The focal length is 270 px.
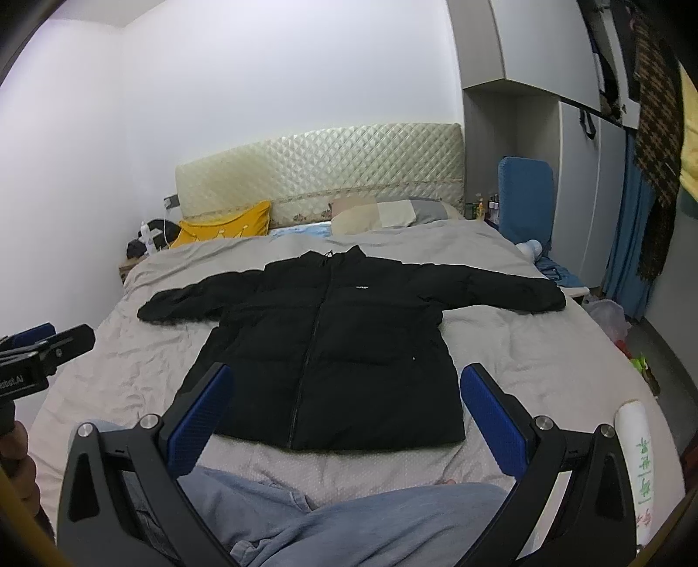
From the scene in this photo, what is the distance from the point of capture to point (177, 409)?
0.235 ft

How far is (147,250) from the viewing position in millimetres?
1261

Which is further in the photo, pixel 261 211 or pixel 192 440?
pixel 261 211

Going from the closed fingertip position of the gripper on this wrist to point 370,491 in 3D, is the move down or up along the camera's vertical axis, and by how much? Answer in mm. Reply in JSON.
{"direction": "down", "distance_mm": 250}

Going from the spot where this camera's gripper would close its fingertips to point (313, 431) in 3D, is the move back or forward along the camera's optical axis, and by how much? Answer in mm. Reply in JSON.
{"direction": "forward", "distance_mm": 232}

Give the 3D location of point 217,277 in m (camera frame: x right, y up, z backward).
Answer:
(-0.403, 0.032, -0.777)

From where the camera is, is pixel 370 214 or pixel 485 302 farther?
pixel 370 214

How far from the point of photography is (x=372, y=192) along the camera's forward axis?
4.562ft

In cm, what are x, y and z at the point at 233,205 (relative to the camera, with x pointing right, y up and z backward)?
(-65.6, 47.9, -141.6)

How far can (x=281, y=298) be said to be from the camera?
26.50 inches

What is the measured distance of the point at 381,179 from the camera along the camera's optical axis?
4.437 ft

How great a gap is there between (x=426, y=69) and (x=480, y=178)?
723mm

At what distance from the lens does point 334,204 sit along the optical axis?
53.93 inches

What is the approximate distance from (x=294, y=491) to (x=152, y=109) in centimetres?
206.0

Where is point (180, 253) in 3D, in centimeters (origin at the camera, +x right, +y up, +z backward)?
(-82.5, 17.3, -114.9)

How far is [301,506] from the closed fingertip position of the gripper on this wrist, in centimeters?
31.1

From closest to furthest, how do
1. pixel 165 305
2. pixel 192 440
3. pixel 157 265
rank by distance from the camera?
pixel 192 440 → pixel 165 305 → pixel 157 265

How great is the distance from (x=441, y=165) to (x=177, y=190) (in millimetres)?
1579

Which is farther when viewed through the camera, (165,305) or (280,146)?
(280,146)

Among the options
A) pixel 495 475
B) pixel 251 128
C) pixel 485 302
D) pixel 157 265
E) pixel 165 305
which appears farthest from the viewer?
pixel 251 128

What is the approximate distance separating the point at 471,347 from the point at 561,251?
112.2 centimetres

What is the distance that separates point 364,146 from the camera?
1272 mm

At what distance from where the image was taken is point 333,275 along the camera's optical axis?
0.803 metres

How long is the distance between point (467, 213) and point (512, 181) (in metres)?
0.468

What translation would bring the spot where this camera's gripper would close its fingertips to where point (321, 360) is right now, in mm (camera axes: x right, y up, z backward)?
(-46, -100, -357)

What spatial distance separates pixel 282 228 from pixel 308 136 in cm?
53.2

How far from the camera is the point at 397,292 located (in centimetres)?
67.4
